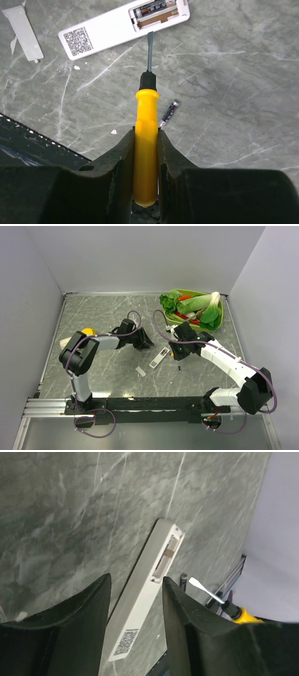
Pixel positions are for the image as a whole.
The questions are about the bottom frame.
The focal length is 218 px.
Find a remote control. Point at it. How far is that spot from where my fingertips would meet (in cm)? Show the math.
Where the fingertips would meet: pixel (136, 580), depth ≈ 14.9 cm
Remote control: pixel (141, 592), depth ≈ 20.9 cm
Ahead = object depth − fingertip depth = 20.9 − 14.9 = 6.0 cm
Right of the fingertips ≈ 0.3 cm
Down from the fingertips ≈ 1.9 cm
Straight-line distance = √(ahead² + right² + down²) = √(6.0² + 0.3² + 1.9²) = 6.3 cm
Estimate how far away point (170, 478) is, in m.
0.215
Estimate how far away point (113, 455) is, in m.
0.151
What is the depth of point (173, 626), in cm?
9.0
